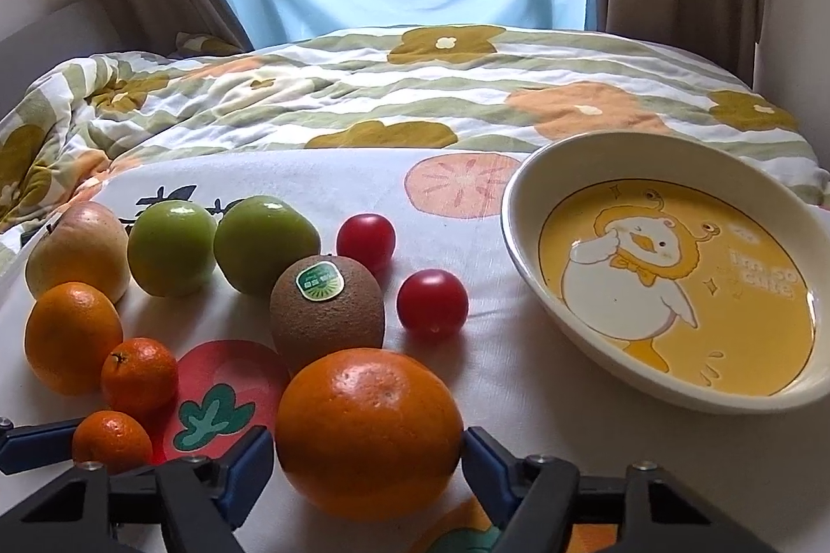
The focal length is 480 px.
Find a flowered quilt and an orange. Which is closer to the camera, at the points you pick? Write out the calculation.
Flowered quilt: pixel (473, 88), depth ≈ 81.6 cm
Orange: pixel (367, 430), depth ≈ 12.1 cm
Comparison: 12.1 < 81.6
Answer: orange
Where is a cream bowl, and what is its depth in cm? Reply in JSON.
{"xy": [579, 163], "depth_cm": 25.2}
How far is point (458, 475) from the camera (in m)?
0.17
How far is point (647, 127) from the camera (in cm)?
65.3
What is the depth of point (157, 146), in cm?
95.0
